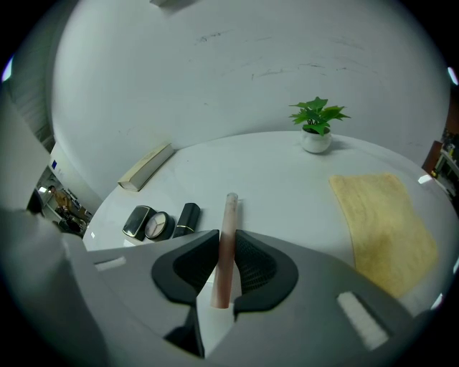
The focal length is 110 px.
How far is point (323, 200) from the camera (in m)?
0.114
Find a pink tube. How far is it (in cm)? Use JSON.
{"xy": [228, 229], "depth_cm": 11.6}
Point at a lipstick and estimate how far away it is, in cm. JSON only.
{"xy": [188, 218], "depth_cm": 13.3}
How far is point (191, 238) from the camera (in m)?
0.082
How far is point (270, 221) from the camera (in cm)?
12.0
